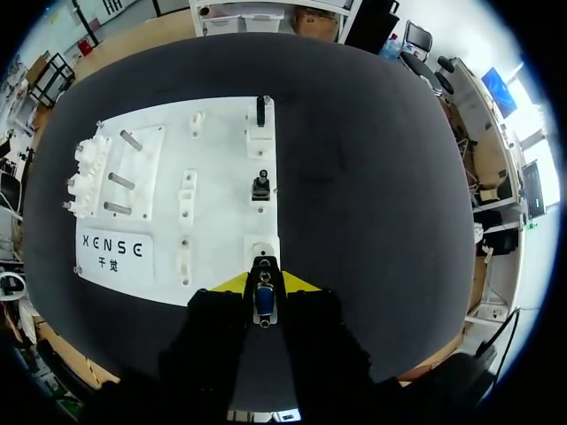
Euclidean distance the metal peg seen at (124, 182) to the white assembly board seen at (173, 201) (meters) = 0.063
